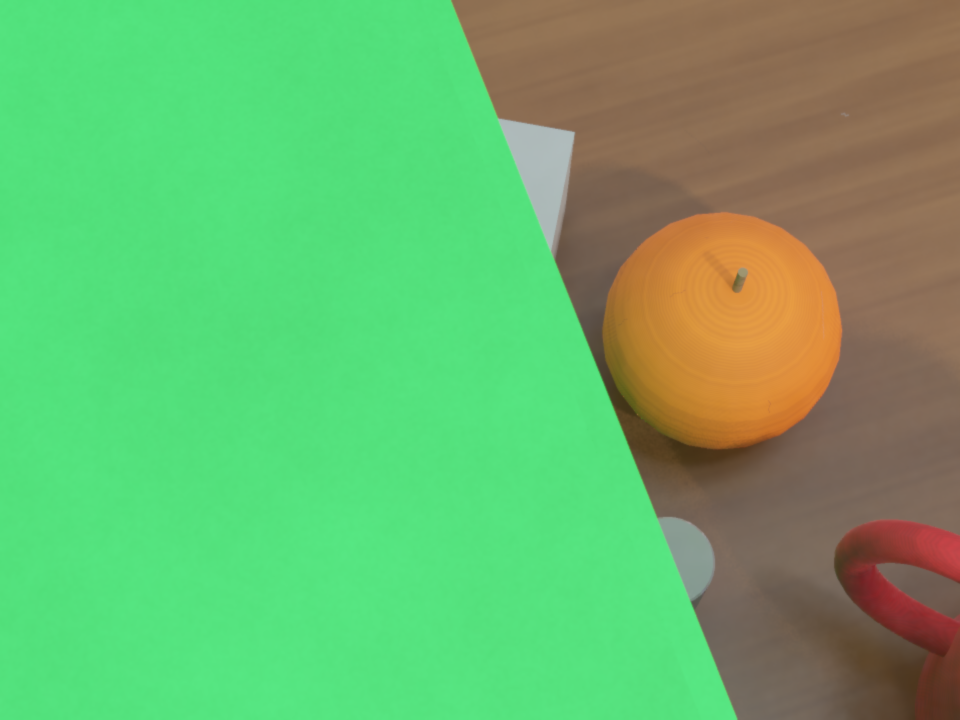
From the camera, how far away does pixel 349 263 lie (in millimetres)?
226

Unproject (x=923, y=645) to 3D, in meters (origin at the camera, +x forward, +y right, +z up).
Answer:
(0.434, 0.111, -0.071)

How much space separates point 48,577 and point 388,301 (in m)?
0.054

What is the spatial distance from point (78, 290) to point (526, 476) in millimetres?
63

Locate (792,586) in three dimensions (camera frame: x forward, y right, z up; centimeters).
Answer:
(46.3, 8.3, -6.0)

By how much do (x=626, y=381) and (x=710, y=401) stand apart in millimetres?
24

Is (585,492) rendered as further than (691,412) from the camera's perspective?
No

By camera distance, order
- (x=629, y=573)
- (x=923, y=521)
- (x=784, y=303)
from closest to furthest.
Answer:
(x=629, y=573)
(x=784, y=303)
(x=923, y=521)

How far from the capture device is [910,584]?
0.464m

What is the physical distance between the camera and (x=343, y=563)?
0.212 metres

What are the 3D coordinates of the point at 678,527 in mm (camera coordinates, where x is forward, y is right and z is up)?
(440, 50, -42)

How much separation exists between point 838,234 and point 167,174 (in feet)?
1.006

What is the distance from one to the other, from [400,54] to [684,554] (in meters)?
0.229

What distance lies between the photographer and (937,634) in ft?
1.415

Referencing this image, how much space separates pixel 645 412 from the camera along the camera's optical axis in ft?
1.475

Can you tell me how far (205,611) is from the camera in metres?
0.209

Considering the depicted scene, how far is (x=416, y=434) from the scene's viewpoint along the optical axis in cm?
21.8

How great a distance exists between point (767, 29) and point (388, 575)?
351mm

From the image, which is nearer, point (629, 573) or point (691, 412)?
point (629, 573)

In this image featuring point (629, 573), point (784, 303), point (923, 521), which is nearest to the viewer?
point (629, 573)

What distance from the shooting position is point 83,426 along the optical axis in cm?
21.8

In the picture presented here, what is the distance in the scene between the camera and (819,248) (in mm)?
498
